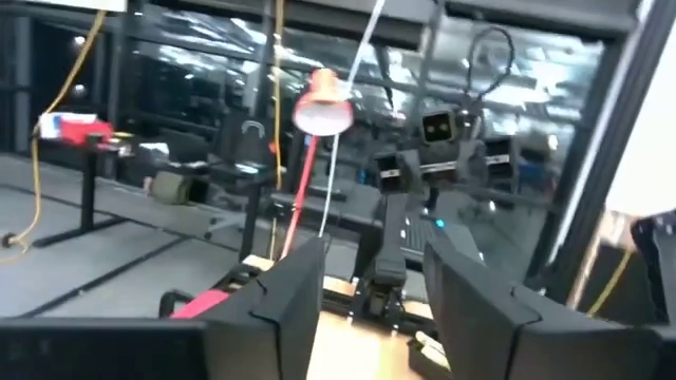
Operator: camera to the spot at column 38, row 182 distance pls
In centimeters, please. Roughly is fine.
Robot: 353 centimeters
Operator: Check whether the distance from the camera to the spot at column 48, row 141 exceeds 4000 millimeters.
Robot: No
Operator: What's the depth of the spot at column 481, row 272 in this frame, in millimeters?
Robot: 80 millimeters
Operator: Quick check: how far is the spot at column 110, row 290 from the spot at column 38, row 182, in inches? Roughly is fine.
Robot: 92 inches
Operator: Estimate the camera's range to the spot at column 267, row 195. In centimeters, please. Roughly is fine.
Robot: 246 centimeters
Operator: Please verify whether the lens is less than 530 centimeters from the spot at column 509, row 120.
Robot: Yes
